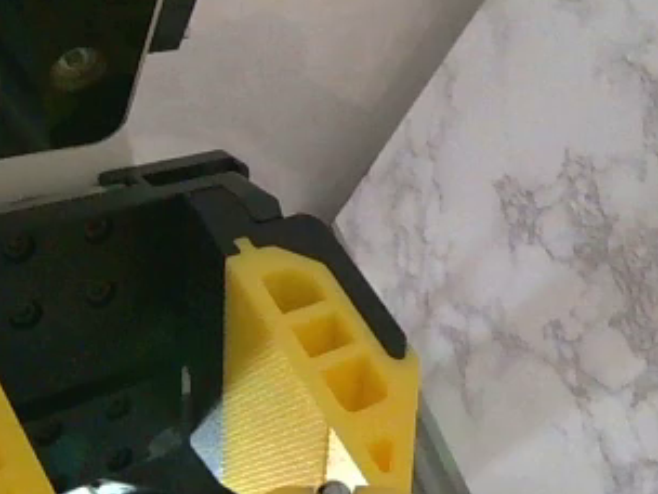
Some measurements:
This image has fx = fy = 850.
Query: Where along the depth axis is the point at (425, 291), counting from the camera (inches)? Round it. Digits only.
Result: 20
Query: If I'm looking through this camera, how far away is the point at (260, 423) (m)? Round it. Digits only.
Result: 0.17
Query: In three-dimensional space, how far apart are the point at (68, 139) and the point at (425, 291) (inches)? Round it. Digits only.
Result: 15
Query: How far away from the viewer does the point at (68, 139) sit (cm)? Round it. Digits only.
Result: 16
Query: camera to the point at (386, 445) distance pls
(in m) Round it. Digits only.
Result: 0.15
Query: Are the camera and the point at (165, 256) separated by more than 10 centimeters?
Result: yep
